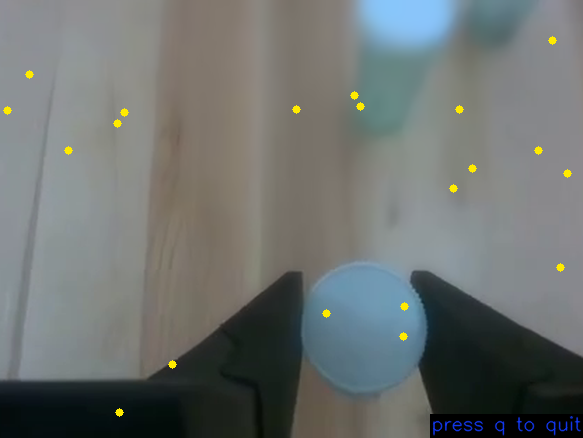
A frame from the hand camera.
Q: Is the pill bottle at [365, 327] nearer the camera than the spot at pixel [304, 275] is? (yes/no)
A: Yes
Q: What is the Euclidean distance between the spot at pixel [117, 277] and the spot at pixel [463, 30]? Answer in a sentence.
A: The estimated distance from the spot at pixel [463, 30] to the spot at pixel [117, 277] is 17.3 centimeters.
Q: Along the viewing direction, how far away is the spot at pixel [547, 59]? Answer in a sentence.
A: From the lens, the spot at pixel [547, 59] is about 18.2 centimeters away.
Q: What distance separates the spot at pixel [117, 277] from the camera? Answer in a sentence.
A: The depth at the spot at pixel [117, 277] is 17.6 centimeters.
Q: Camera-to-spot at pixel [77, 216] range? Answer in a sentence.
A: The z-distance from the camera to the spot at pixel [77, 216] is 18.2 centimeters.
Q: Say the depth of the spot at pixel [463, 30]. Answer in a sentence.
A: Looking through the camera, the spot at pixel [463, 30] is about 18.8 centimeters away.
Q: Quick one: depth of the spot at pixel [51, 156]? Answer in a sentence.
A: The distance between the lens and the spot at pixel [51, 156] is 18.8 centimeters.
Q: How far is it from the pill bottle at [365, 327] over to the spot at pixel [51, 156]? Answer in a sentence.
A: The distance from the pill bottle at [365, 327] to the spot at pixel [51, 156] is 15.5 centimeters.
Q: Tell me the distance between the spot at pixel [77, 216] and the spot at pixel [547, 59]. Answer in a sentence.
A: As the crow flies, the spot at pixel [77, 216] to the spot at pixel [547, 59] is 20.2 centimeters.
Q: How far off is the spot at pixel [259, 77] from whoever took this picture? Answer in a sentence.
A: In camera coordinates, the spot at pixel [259, 77] has a depth of 18.9 centimeters.
